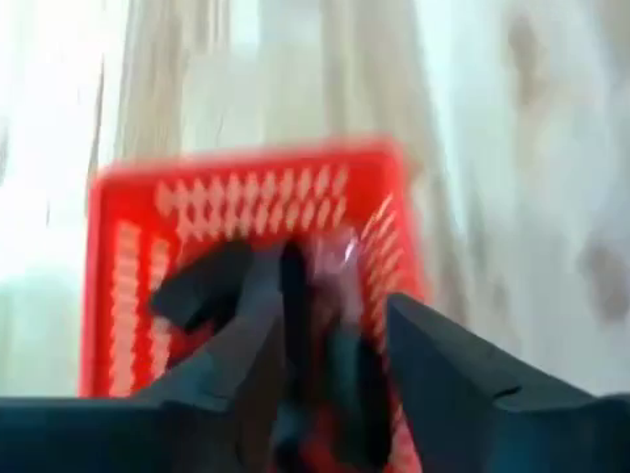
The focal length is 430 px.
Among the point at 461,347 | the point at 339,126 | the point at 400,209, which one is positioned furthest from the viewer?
the point at 339,126

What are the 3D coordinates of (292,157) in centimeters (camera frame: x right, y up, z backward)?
(-0.8, 2.9, -15.4)

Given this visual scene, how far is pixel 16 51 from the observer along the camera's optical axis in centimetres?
23.6

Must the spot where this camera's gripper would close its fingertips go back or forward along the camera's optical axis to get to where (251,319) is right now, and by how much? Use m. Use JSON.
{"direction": "back", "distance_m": 0.023}

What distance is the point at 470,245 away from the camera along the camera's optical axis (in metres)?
0.198

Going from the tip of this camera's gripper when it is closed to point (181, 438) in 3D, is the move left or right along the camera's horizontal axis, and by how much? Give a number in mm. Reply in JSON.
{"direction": "left", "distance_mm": 18}

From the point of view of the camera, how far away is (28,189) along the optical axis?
0.700ft

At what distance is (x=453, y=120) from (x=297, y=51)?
90mm

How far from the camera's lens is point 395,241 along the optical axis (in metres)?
0.151

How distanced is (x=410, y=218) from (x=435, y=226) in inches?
2.46

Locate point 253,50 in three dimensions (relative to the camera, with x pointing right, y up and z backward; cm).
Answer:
(-3.3, 10.1, -23.1)

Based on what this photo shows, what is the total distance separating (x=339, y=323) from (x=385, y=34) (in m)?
0.158

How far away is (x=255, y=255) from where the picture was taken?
175mm

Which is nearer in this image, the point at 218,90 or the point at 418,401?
the point at 418,401

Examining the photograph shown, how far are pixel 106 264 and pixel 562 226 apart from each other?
19.6 cm

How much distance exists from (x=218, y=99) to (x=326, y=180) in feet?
0.305

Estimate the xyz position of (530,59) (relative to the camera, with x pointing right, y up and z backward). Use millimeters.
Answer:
(112, 91, -223)

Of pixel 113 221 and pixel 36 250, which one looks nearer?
pixel 113 221

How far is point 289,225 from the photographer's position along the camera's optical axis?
7.46 inches

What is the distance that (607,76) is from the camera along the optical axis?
21.9 centimetres

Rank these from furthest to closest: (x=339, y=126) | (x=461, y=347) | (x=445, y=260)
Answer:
(x=339, y=126), (x=445, y=260), (x=461, y=347)

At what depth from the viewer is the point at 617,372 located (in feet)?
0.596

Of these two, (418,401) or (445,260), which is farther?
(445,260)

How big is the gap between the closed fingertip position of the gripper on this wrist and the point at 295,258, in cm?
6.3

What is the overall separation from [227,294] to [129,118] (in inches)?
4.77

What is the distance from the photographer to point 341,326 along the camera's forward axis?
0.169 metres

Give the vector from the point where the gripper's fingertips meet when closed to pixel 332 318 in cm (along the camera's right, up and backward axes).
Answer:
(0.1, -1.3, -6.3)
